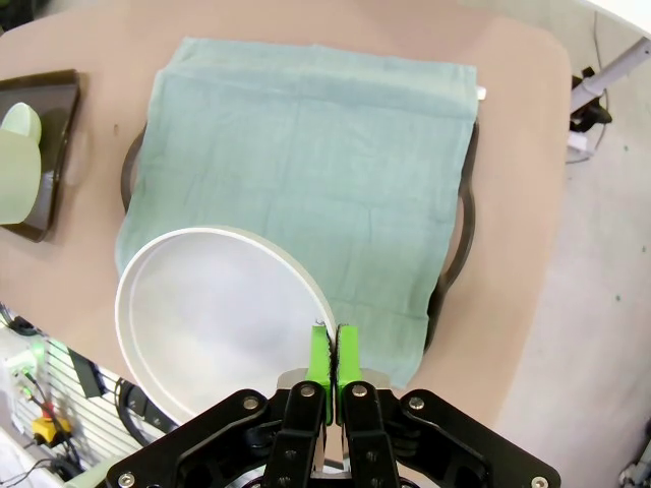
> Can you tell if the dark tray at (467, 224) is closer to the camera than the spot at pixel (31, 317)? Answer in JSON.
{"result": true}
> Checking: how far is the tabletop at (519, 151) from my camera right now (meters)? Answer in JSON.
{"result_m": 0.370}
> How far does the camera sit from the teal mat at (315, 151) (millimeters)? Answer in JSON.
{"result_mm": 399}
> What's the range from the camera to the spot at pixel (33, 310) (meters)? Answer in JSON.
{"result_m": 0.503}
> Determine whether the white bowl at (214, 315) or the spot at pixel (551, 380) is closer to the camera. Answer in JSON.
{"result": "white bowl at (214, 315)"}
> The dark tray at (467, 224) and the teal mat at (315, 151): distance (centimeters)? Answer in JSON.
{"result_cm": 18.0}
